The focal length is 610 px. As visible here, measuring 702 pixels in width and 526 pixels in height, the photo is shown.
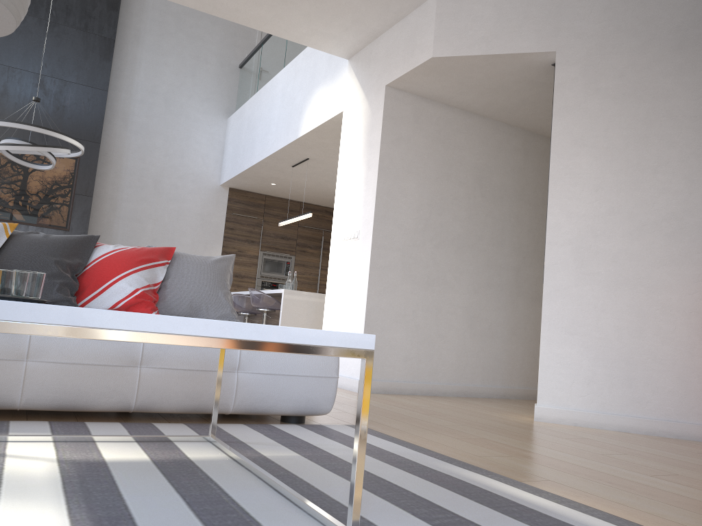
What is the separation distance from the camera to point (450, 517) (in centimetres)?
151

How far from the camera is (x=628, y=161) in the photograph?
13.0 feet

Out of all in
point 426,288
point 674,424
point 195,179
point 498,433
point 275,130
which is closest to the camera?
point 498,433

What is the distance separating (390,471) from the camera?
1971mm

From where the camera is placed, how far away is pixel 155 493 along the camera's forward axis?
149 centimetres

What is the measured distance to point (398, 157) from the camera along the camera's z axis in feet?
16.5

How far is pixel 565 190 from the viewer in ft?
13.3

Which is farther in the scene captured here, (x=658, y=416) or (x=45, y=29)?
(x=45, y=29)

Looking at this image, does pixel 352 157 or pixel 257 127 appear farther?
pixel 257 127

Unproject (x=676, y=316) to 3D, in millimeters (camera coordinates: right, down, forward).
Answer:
(2008, 327, 3745)

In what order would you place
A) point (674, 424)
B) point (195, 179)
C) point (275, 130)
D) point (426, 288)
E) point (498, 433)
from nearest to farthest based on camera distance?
point (498, 433)
point (674, 424)
point (426, 288)
point (275, 130)
point (195, 179)

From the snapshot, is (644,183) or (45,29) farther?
(45,29)

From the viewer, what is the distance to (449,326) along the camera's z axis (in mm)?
5171

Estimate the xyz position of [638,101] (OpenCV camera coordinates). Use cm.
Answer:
(188, -106, 398)

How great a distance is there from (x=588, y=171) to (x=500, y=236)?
5.09ft

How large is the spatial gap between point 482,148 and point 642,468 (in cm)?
350

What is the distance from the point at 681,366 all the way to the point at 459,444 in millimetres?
1835

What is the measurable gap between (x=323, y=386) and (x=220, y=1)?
11.5ft

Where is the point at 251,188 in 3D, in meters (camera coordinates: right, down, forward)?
(-1.52, -1.13, 9.25)

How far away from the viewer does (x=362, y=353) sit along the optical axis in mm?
1296

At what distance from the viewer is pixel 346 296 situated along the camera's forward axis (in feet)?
16.8

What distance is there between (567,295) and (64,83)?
7.05 metres

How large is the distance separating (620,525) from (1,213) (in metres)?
7.91
